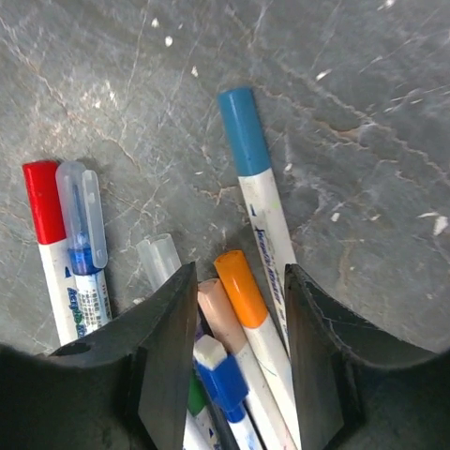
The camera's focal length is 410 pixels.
Operator: Tell me if the blue cap @ <237, 103> would slide into a 3 cm opening without touching the sides. (yes/no)
Robot: yes
Operator: Longest side of the blue cap @ <237, 103> — how long? Measure in centimetres.
Robot: 3.0
Operator: How far back from the lens is the blue cap @ <237, 103>? Measure in centimetres.
Robot: 14.0
Operator: depth from camera for the red cap @ <38, 171>
Measure in centimetres.
Robot: 14.9
